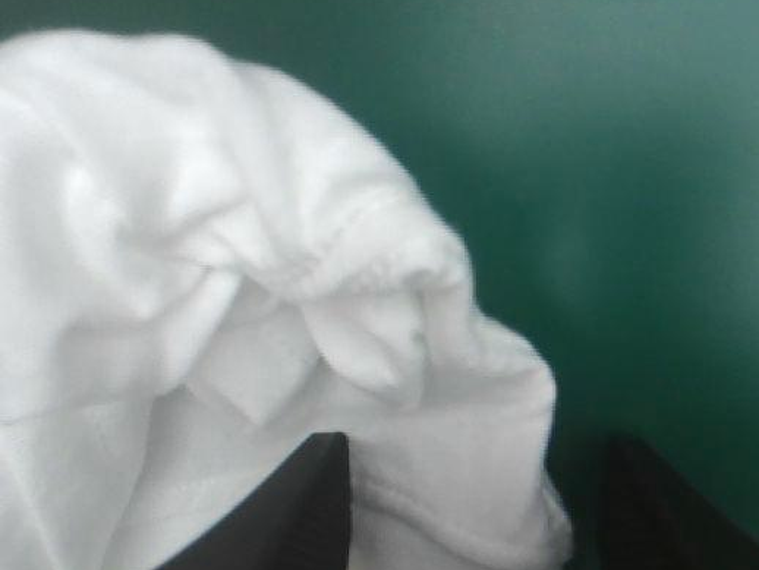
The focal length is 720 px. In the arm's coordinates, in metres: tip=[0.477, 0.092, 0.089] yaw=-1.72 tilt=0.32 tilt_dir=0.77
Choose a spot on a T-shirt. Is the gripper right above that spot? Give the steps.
T-shirt: pixel (441, 465)
Spot straight below the gripper: (475, 487)
Error right in the image: about -0.005 m
Error up in the image: about 0.004 m
Image right, in the arm's axes = (cos(yaw), sin(yaw)) = (cos(-1.72), sin(-1.72)) = (-0.149, -0.989)
Image up, in the arm's axes = (-sin(yaw), cos(yaw)) = (0.989, -0.149)
Move = error right * image right + error up * image up = -0.005 * (-0.149, -0.989) + 0.004 * (0.989, -0.149) = (0.005, 0.004) m
Target = tip + move = (0.477, 0.092) + (0.005, 0.004) = (0.482, 0.096) m
Distance to move = sqrt(0.005^2 + 0.004^2) = 0.006 m
Lined up (within 0.02 m)? 0.006 < 0.02, so yes
